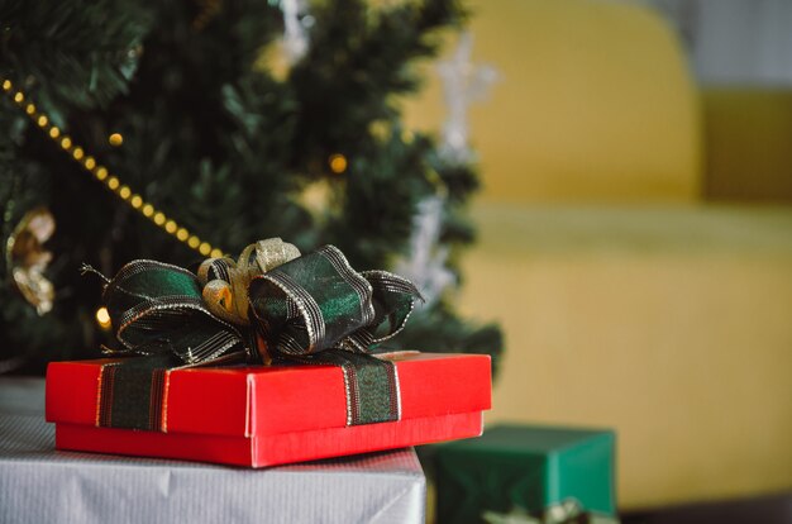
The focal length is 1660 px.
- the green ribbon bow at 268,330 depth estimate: 0.963 m
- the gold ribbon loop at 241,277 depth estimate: 1.008 m
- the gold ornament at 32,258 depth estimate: 1.258 m
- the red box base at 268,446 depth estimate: 0.924 m
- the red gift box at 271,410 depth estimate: 0.916 m
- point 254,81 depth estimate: 1.382 m
